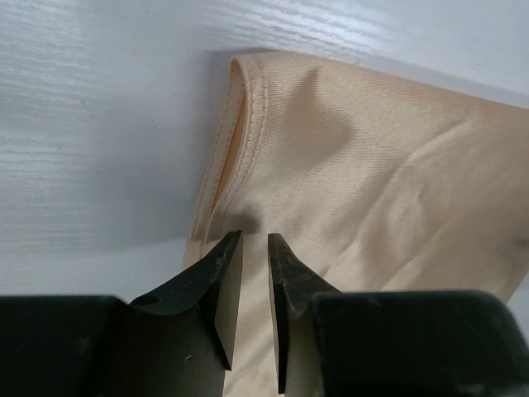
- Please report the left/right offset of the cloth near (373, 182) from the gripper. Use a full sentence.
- Taken left-right from the claw, the cloth near (373, 182) is located 2.4in right.
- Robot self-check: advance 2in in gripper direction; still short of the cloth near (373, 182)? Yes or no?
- no
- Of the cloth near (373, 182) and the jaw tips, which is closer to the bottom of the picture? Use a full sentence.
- The jaw tips are nearer the bottom of the picture than the cloth near (373, 182).
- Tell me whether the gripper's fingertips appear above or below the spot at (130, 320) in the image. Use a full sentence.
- In the image, the gripper's fingertips are above the spot at (130, 320).
